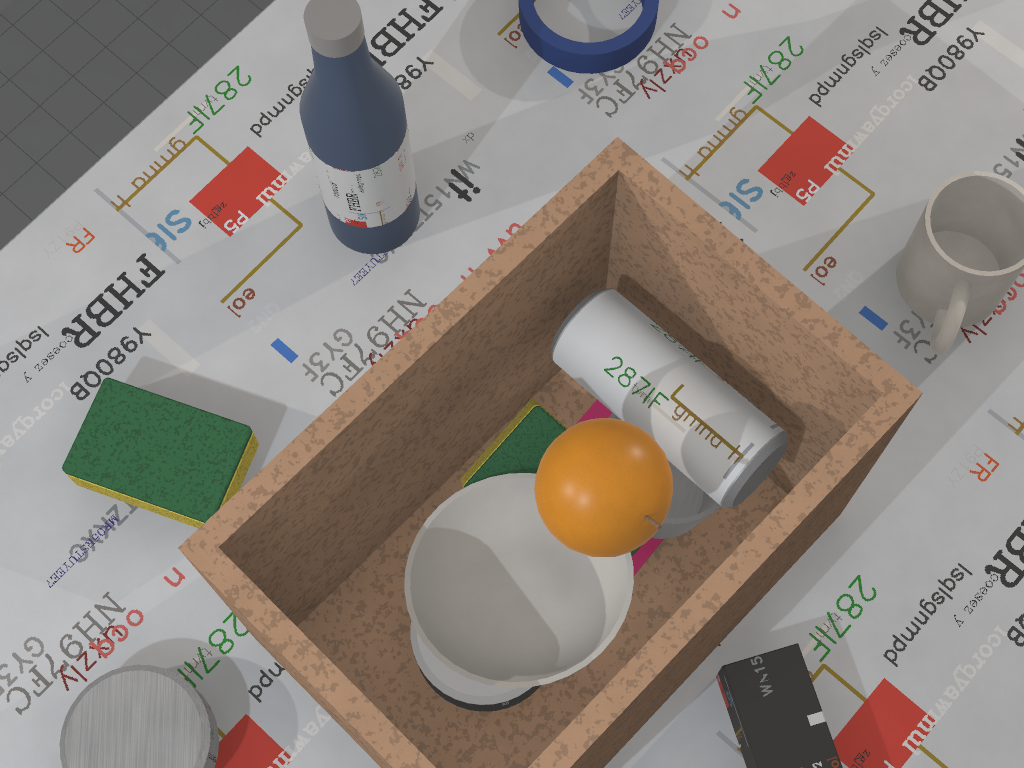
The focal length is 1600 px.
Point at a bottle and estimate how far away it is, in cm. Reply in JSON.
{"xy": [357, 133], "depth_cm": 89.7}
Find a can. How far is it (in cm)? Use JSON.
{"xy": [669, 396], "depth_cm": 85.3}
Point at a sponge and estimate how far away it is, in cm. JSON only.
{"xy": [159, 453], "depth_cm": 95.9}
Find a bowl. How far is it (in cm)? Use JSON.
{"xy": [510, 589], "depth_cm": 82.9}
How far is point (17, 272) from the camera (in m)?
1.035
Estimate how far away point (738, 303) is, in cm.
81.8
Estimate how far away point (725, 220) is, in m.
1.041
